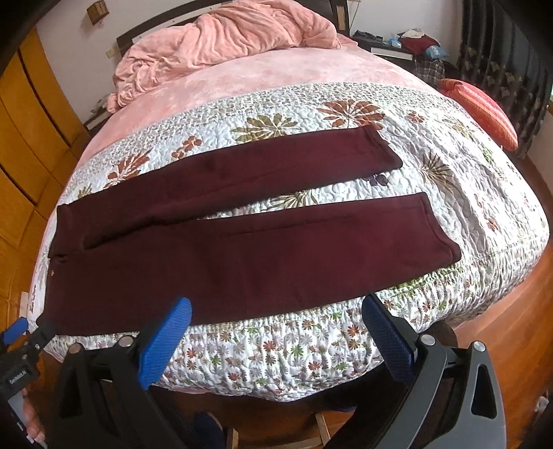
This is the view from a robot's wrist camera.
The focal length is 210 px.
From the viewpoint, point [149, 273] is farther than point [287, 352] by approximately 0.068 m.
Between point [251, 372] and point [211, 218], the one that comes first in depth is point [251, 372].
From the viewpoint of this photo, point [278, 92] is 0.530 m away.
The depth of point [205, 165] is 0.384 m.
In this image, the depth of point [443, 282] is roughly 0.214 m.
